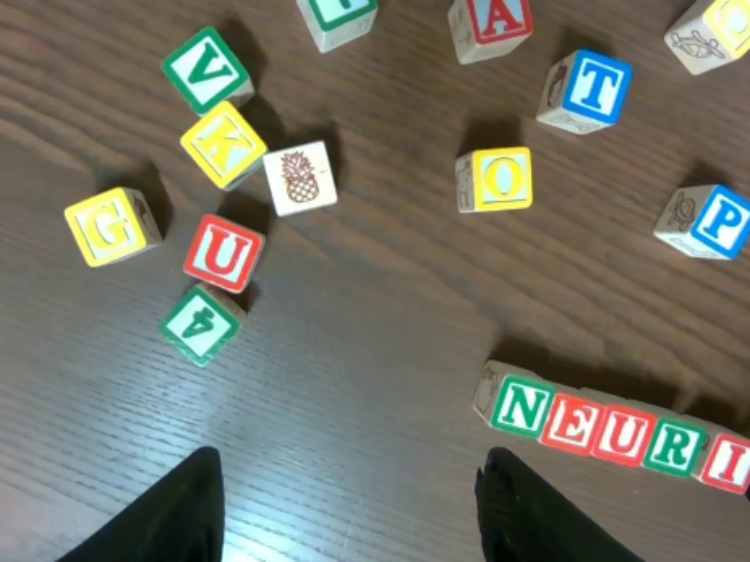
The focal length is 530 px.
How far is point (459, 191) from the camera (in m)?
0.28
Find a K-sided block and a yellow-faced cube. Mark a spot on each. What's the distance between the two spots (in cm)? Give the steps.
K-sided block: at (485, 38), depth ≈ 25.1 cm
Yellow-faced cube: at (222, 143), depth ≈ 24.6 cm
Offset in the image plane ≈ 13.5 cm
Depth offset = 25.1 - 24.6 = 0.5 cm
Total distance = √(offset in the image plane² + depth offset²) = √(13.5² + 0.5²) = 13.5 cm
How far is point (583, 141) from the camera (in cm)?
29.1
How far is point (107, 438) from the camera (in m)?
0.29
